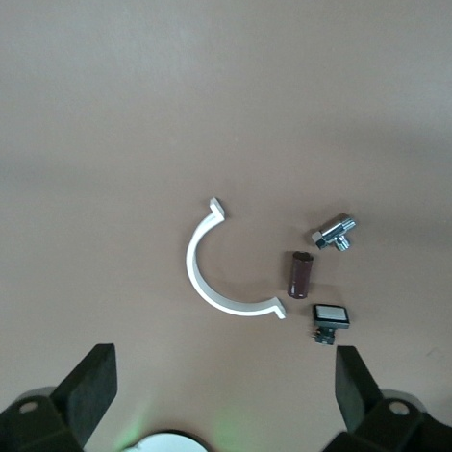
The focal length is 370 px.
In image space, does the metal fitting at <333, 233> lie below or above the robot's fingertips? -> above
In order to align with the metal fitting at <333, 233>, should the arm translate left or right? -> right
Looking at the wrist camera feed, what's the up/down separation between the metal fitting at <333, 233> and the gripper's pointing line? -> up 0.023 metres
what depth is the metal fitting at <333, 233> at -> about 0.494 metres
